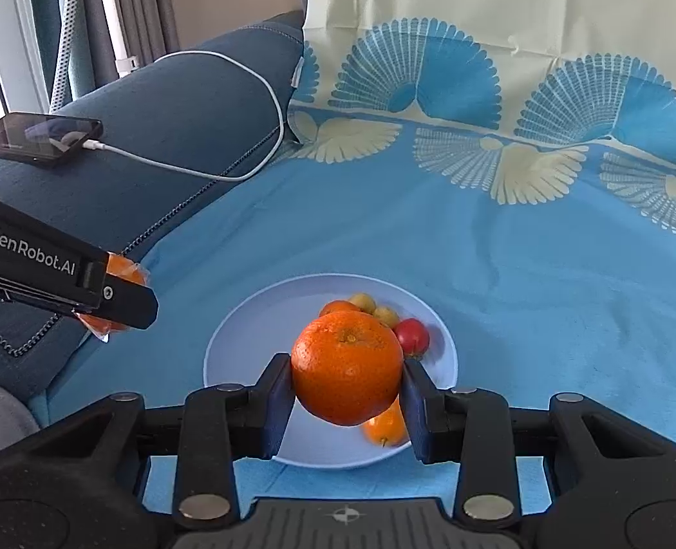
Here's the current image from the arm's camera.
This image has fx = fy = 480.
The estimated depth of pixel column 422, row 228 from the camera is 52.1 centimeters.
